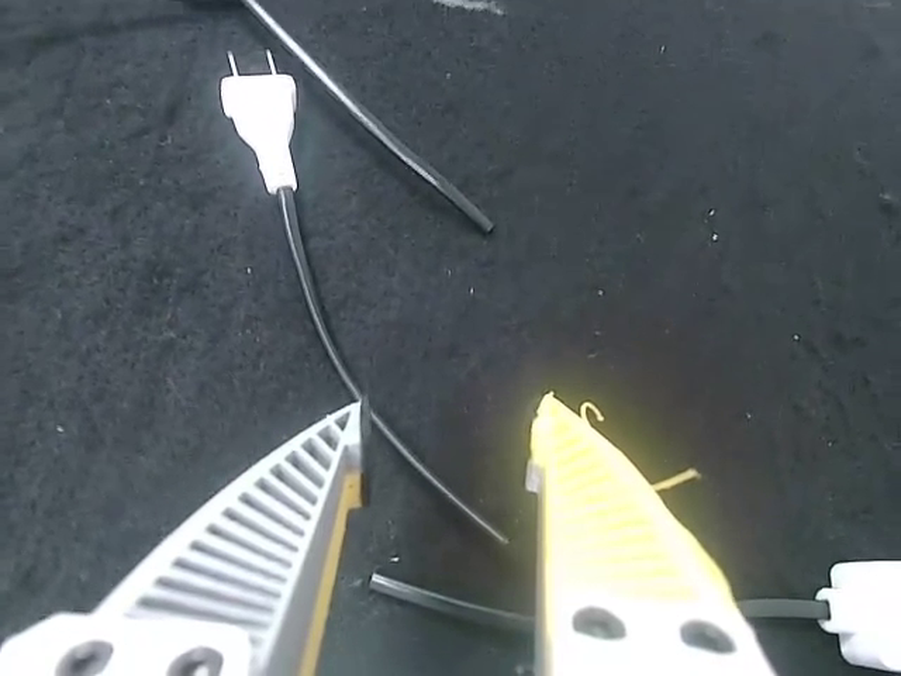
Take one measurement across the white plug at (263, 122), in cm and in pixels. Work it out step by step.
Physical size ≈ 1.9 cm
Opposite edges: (232, 122), (293, 122)
Size in pixels = 293 - 232 = 61 px
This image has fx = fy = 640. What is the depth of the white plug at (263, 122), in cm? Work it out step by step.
Depth = focal length · physical size / size in pixels = 640 · 1.9 / 61 = 19.9 cm
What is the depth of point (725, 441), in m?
0.201
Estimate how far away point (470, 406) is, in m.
0.190
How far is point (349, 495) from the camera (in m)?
0.112
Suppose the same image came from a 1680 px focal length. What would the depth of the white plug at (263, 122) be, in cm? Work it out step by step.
Depth = focal length · physical size / size in pixels = 1680 · 1.9 / 61 = 52.3 cm
